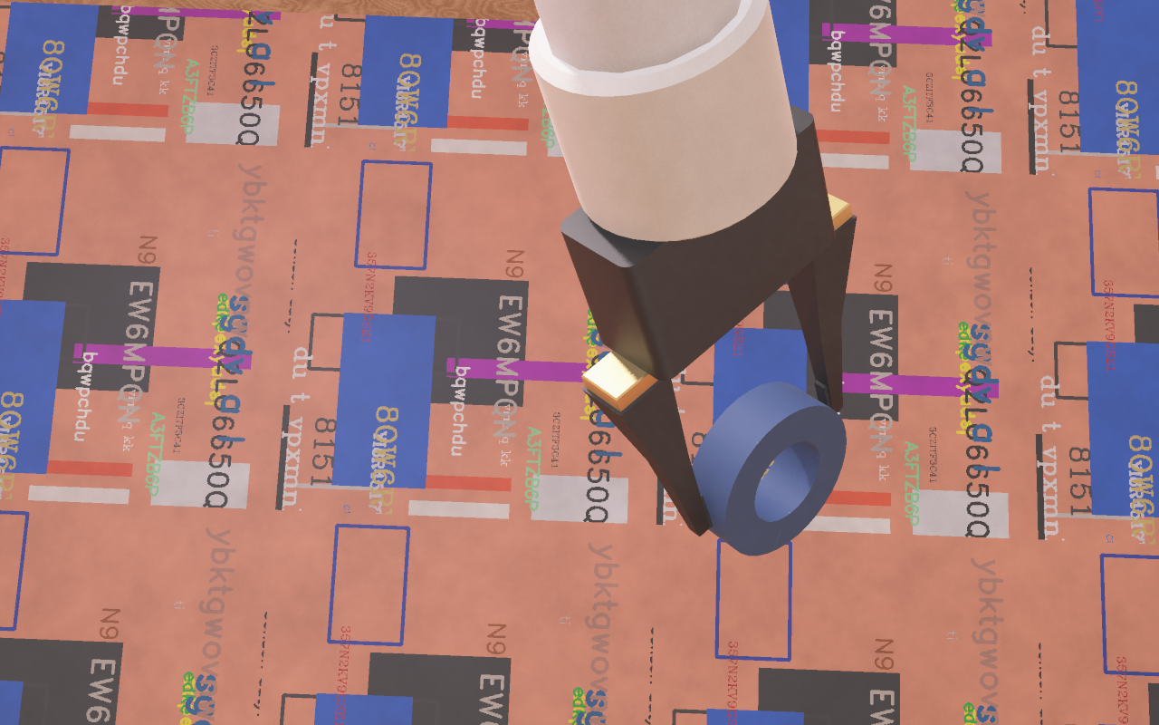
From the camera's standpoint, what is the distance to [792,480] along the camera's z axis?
512mm

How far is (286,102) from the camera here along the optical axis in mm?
1442

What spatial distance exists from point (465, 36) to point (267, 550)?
55.5cm

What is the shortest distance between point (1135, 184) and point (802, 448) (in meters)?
1.06

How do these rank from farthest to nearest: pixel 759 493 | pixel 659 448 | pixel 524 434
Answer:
pixel 524 434
pixel 759 493
pixel 659 448

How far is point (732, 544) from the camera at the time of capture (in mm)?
490

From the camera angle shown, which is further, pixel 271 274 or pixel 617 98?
pixel 271 274

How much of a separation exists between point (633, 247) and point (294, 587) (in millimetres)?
1029

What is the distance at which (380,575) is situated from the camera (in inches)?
53.16

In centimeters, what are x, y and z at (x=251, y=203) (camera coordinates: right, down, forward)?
(-32.9, -15.9, 142.1)

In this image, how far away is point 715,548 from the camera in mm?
1356

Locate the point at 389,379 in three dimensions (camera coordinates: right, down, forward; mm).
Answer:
(-186, 16, 1387)

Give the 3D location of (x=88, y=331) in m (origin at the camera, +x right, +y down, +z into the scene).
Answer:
(-0.484, -0.031, 1.395)

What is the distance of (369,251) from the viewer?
4.633 feet

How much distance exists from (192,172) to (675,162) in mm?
1150

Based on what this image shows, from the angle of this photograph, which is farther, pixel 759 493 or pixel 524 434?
pixel 524 434

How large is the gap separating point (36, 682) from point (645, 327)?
1.11 m

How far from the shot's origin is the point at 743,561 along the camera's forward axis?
1354mm

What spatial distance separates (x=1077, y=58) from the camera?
4.770ft

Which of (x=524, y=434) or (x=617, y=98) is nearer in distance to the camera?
(x=617, y=98)

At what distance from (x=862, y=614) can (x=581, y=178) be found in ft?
3.40

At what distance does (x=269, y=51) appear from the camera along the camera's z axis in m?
1.45

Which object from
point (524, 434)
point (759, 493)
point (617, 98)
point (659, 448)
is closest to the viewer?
point (617, 98)
